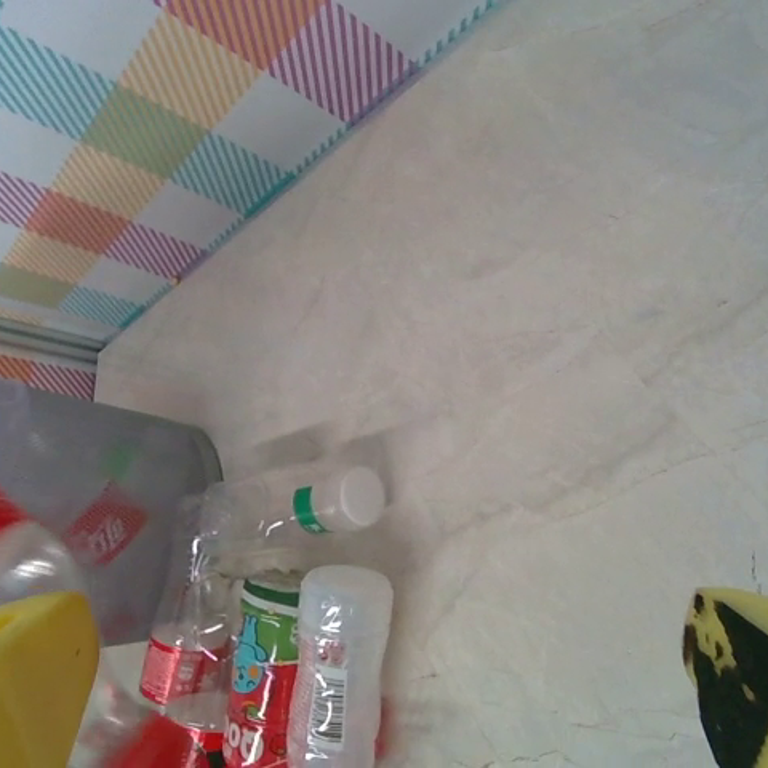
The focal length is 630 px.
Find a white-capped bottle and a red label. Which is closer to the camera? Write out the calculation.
White-capped bottle: at (344, 599), depth ≈ 36.1 cm
Red label: at (103, 532), depth ≈ 48.1 cm
Comparison: 36.1 < 48.1
Closer: white-capped bottle
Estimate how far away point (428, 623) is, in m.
0.377
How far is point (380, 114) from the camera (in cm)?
51.4
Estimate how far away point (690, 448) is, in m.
0.285
